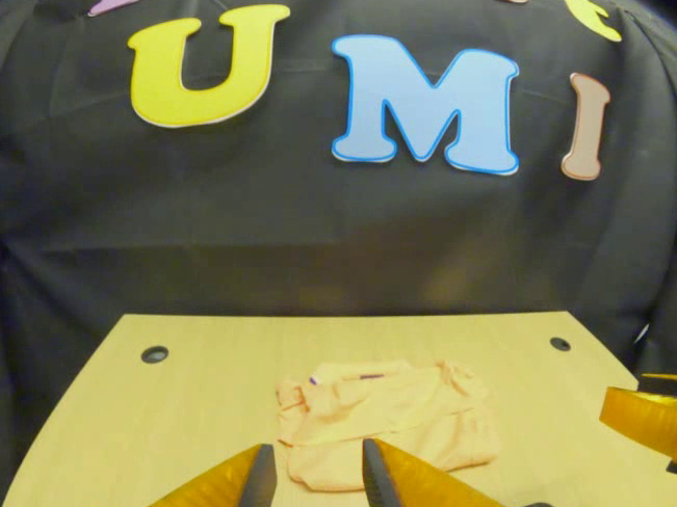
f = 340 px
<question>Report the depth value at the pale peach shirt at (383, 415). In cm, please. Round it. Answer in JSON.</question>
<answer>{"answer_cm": 48}</answer>
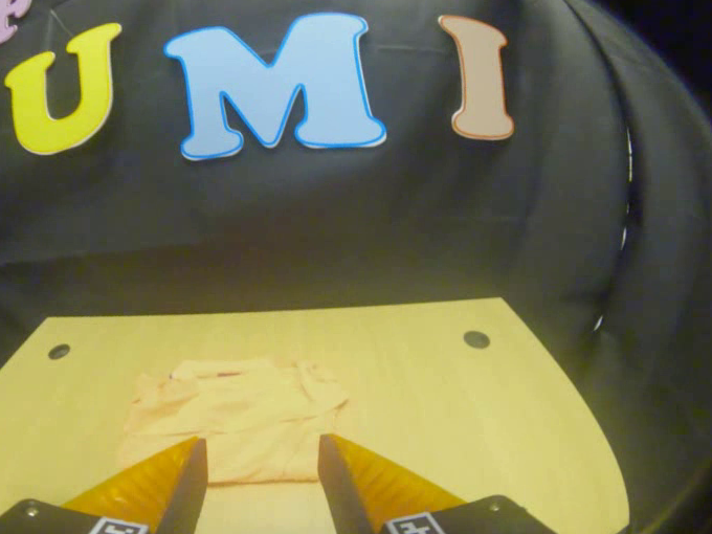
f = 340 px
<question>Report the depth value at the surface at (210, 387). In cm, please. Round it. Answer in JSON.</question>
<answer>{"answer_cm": 44}</answer>
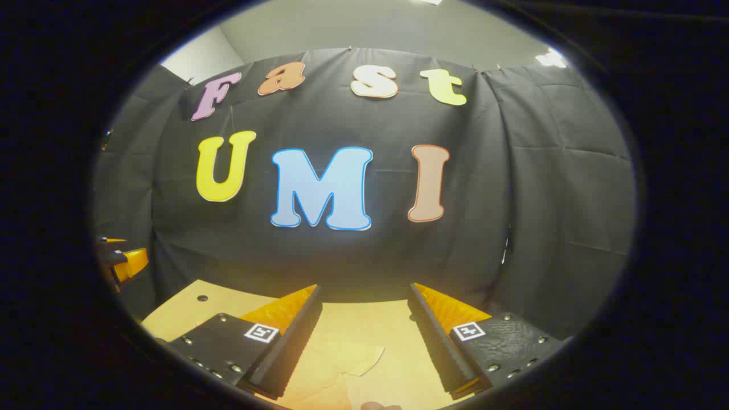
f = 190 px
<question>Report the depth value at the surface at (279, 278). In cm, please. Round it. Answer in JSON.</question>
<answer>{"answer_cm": 60}</answer>
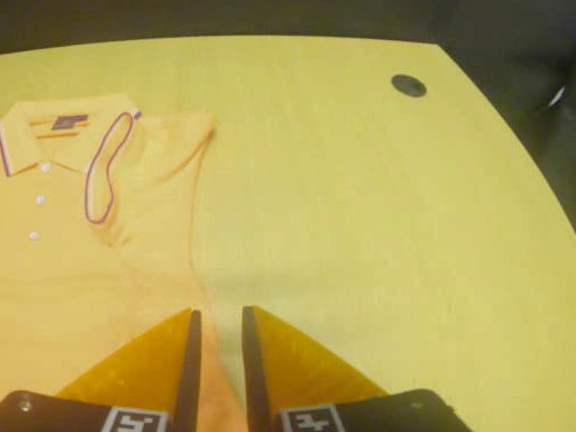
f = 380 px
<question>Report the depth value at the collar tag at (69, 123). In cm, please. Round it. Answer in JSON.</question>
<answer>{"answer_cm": 36}</answer>
